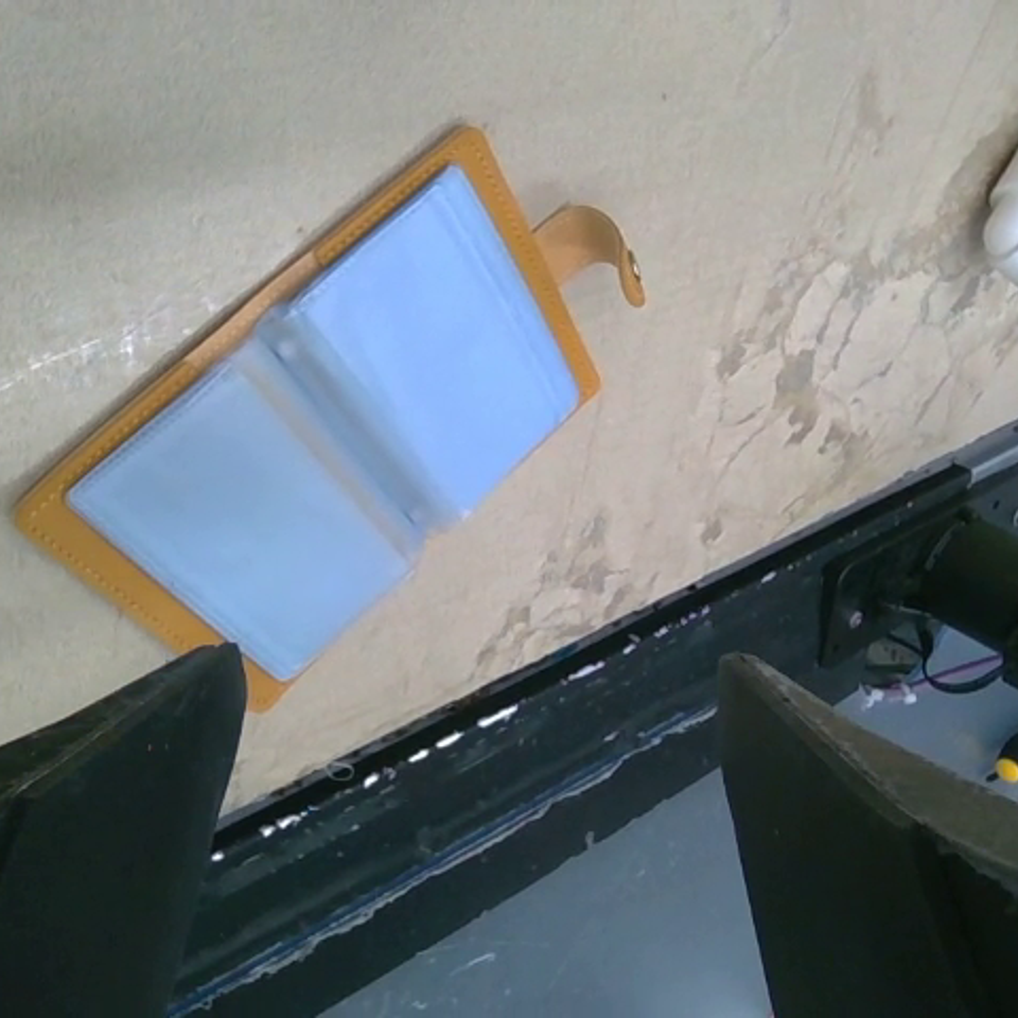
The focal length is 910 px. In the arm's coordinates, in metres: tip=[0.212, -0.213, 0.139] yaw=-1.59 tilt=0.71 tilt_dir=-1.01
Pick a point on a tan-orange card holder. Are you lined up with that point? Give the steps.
Tan-orange card holder: at (575, 238)
Going straight down, the gripper lands at: (214, 431)
Offset right in the picture ≈ 0.122 m
Offset up in the picture ≈ 0.036 m
Picture right, in the arm's axes = (cos(yaw), sin(yaw)) = (cos(-1.59), sin(-1.59)) = (-0.019, -1.000)
Picture up, in the arm's axes = (-sin(yaw), cos(yaw)) = (1.000, -0.019)
Move = offset right · picture right + offset up · picture up = 0.122 · (-0.019, -1.000) + 0.036 · (1.000, -0.019) = (0.034, -0.123) m
Target = tip + move = (0.212, -0.213) + (0.034, -0.123) = (0.246, -0.336) m
Length of the move = √(0.034² + (-0.123)²) = 0.128 m
Lined up (within 0.02 m)? 0.128 ≥ 0.02, so no
